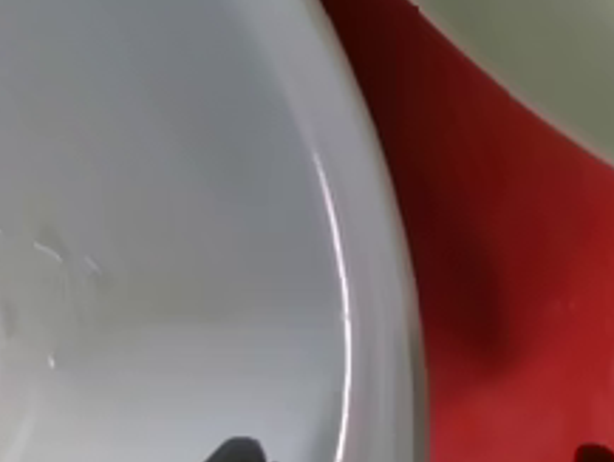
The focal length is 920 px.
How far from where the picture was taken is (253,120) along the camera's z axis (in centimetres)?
10.8

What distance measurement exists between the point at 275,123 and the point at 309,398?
3.5 cm

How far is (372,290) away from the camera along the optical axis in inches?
4.33

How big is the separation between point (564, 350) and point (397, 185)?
0.094 ft

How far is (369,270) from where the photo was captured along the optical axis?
0.109 meters

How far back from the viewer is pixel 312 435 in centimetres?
11.9

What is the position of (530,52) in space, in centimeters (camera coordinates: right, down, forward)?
(2.2, -1.7, 8.7)

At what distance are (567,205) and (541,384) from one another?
2.3 cm

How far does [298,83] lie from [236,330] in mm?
33

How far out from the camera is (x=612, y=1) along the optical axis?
0.304 ft

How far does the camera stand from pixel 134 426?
12.8 centimetres

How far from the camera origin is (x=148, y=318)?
0.122 m

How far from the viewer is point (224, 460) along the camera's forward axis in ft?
0.293

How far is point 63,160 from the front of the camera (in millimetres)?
119

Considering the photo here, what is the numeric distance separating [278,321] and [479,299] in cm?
2.5

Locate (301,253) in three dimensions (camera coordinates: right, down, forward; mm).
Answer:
(0, 3, 112)

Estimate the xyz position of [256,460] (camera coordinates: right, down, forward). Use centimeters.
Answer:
(-0.5, 2.2, 9.4)
